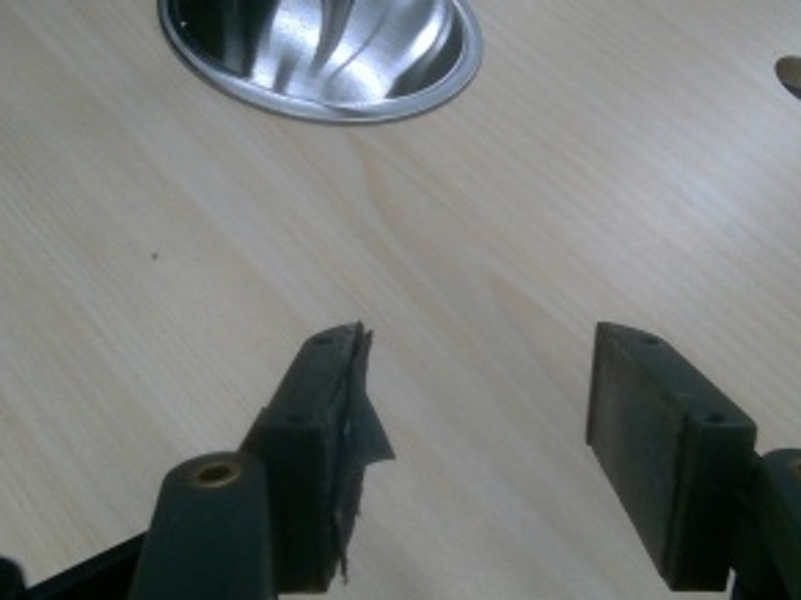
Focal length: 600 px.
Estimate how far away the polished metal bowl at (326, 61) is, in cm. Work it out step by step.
Real size ≈ 13.0 cm
Edges: (185, 61), (477, 61)
Apparent size = 477 − 185 = 292 px
Depth = focal length × real size / apparent size = 600 × 13.0 / 292 = 26.7 cm
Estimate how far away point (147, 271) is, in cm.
19.8
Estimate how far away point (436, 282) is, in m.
0.220
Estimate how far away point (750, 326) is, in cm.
24.0
